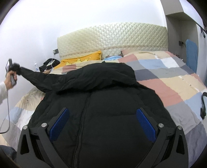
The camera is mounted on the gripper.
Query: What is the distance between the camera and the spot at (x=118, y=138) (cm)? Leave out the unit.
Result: 14.3
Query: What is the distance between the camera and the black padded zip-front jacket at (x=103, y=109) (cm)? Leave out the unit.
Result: 23.0
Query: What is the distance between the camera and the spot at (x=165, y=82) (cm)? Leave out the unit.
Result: 38.1
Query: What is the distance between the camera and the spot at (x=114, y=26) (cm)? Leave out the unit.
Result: 82.6
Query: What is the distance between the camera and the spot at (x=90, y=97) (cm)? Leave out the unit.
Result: 31.0
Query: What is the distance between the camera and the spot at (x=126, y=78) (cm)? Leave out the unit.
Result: 35.0
